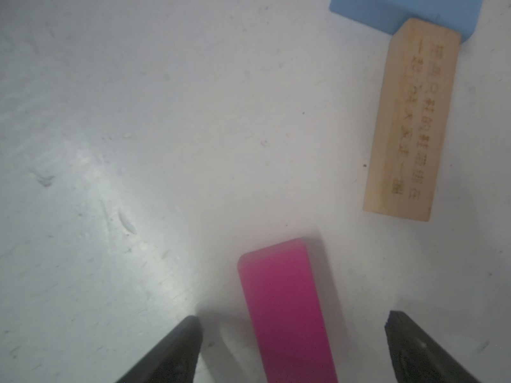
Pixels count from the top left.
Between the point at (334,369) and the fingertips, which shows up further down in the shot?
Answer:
The point at (334,369)
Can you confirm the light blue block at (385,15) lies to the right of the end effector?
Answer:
Yes
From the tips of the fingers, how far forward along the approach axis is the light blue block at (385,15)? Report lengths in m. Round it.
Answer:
About 0.05 meters
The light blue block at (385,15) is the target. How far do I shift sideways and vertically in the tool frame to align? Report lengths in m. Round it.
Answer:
Right 0.04 meters, then up 0.11 meters
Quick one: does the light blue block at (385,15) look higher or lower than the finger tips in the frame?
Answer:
Higher
